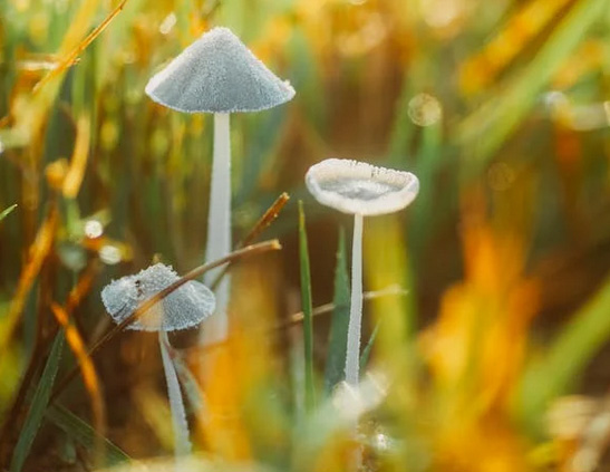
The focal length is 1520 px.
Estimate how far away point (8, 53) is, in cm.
24.5
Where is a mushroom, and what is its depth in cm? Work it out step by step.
Pixel: (219, 95)
Endpoints: (216, 28), (219, 340)
Size in the image = sqrt((219 - 216)^2 + (340 - 28)^2) = 312 px
Real size ≈ 4.3 cm
Distance from the camera = focal length * real size / size in the image = 1520 * 4.3 / 312 = 20.9 cm
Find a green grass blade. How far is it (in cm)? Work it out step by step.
Pixel: (306, 311)
Endpoints: (299, 200), (310, 410)
Size in the image = sqrt((310 - 299)^2 + (410 - 200)^2) = 210 px
Real size ≈ 2.8 cm
Distance from the camera = focal length * real size / size in the image = 1520 * 2.8 / 210 = 20.3 cm
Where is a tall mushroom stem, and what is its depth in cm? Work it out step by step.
Pixel: (220, 227)
Endpoints: (215, 340), (222, 113)
Size in the image = sqrt((222 - 215)^2 + (340 - 113)^2) = 227 px
Real size ≈ 3.4 cm
Distance from the camera = focal length * real size / size in the image = 1520 * 3.4 / 227 = 22.8 cm
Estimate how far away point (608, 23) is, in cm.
29.2
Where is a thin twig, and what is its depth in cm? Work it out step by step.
Pixel: (162, 295)
Endpoints: (50, 400), (276, 239)
Size in the image = sqrt((276 - 50)^2 + (400 - 239)^2) = 277 px
Real size ≈ 3.4 cm
Distance from the camera = focal length * real size / size in the image = 1520 * 3.4 / 277 = 18.7 cm
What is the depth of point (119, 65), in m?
0.242
